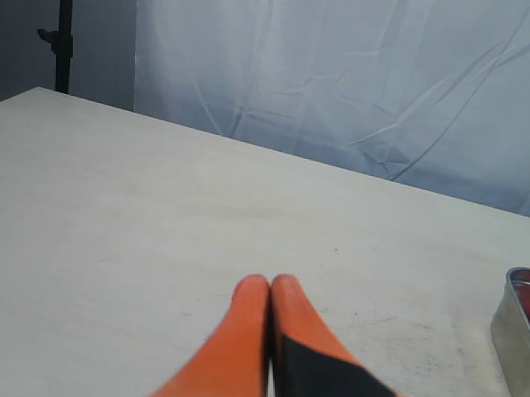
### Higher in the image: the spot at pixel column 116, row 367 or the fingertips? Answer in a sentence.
The fingertips are higher in the image.

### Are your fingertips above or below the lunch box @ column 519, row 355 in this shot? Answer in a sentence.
The fingertips appear above the lunch box @ column 519, row 355 in the shot.

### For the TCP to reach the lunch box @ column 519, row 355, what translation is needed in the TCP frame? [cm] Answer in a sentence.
Reaching the lunch box @ column 519, row 355 means the fingers travel 20.0 cm right, 17.2 cm down and 18.2 cm forward.

